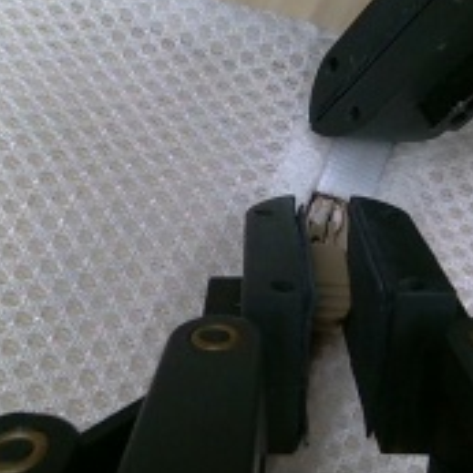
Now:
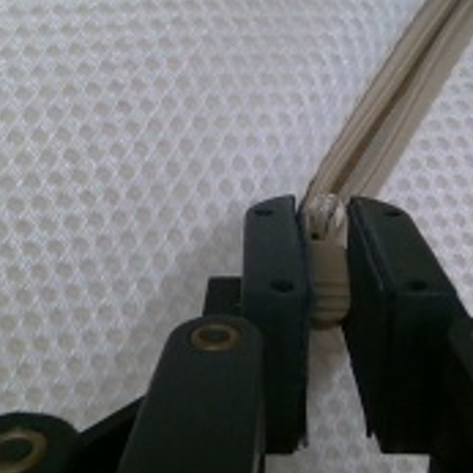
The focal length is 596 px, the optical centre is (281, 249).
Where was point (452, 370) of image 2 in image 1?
on the gripper
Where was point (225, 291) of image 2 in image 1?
on the gripper
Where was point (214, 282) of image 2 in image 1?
on the gripper
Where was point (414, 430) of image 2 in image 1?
on the gripper
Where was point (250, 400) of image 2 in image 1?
on the gripper
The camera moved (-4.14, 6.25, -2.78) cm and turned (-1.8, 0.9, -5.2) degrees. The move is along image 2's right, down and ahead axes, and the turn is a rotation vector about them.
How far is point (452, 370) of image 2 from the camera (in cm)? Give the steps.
Match in image 1: it moves with the camera, so can't triangulate
Depth ≈ 6.8 cm
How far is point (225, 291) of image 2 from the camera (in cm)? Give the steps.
Match in image 1: it moves with the camera, so can't triangulate
Depth ≈ 9.4 cm
